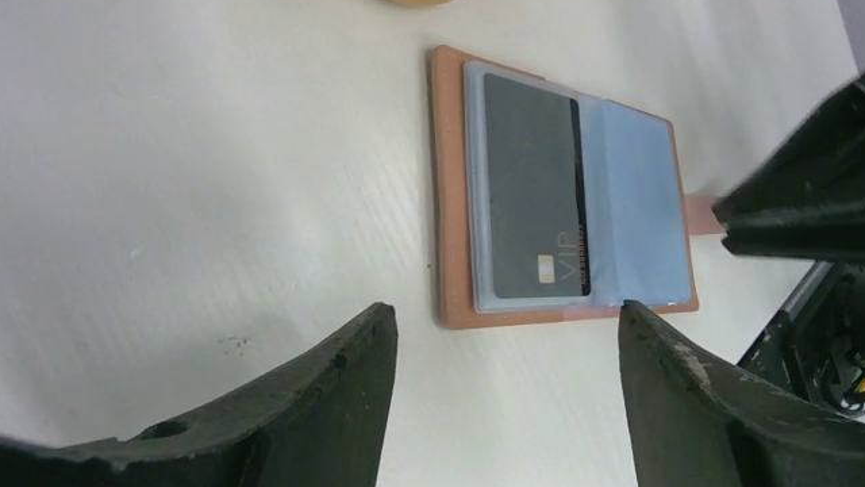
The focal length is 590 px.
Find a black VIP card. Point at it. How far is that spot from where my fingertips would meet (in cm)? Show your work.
Where the fingertips would meet: at (505, 316), depth ~ 14.9 cm
Black VIP card: at (538, 221), depth ~ 23.1 cm
Ahead = object depth - fingertip depth = 23.1 - 14.9 = 8.2 cm
Right of the fingertips ~ 1.2 cm
Down from the fingertips ~ -2.7 cm
Distance = sqrt(ahead**2 + right**2 + down**2) = sqrt(8.2**2 + 1.2**2 + (-2.7)**2) = 8.7 cm
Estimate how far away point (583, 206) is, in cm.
25.0
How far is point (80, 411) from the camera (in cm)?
13.5
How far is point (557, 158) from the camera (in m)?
0.24
